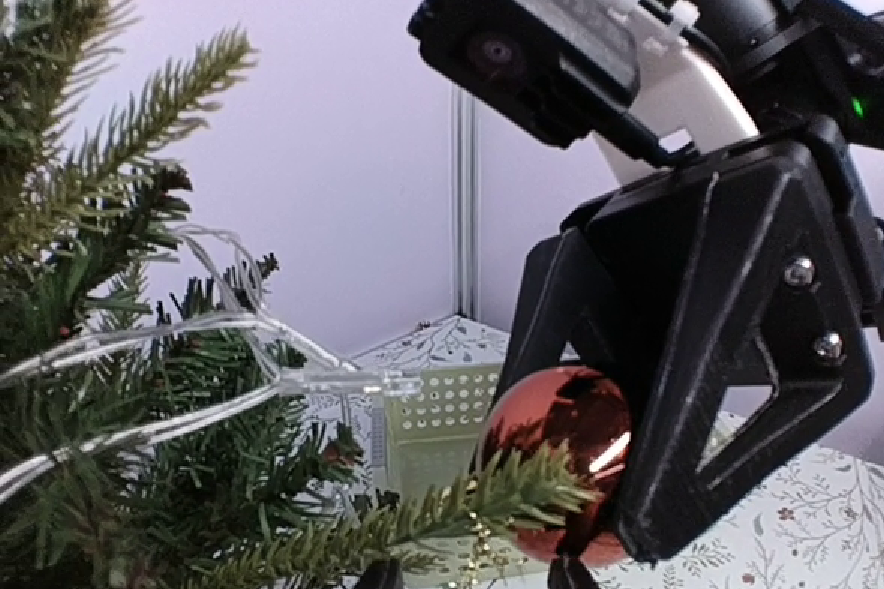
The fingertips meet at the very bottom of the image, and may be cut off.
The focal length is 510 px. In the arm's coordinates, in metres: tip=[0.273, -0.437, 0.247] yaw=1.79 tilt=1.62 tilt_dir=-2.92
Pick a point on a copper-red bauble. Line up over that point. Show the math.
Copper-red bauble: pixel (571, 405)
Spot straight below the gripper: below the image
Error right in the image ≈ 0.018 m
Error up in the image ≈ 0.018 m
Image right, in the arm's axes = (cos(yaw), sin(yaw)) = (cos(1.79), sin(1.79)) = (-0.217, 0.976)
Image up, in the arm's axes = (-sin(yaw), cos(yaw)) = (-0.976, -0.217)
Move = error right · image right + error up · image up = 0.018 · (-0.217, 0.976) + 0.018 · (-0.976, -0.217) = (-0.021, 0.014) m
New position = tip + move = (0.273, -0.437) + (-0.021, 0.014) = (0.252, -0.423) m
Length of the move = √((-0.021)² + 0.014²) = 0.025 m
Lined up already (within 0.02 m)? 0.025 ≥ 0.02, so no
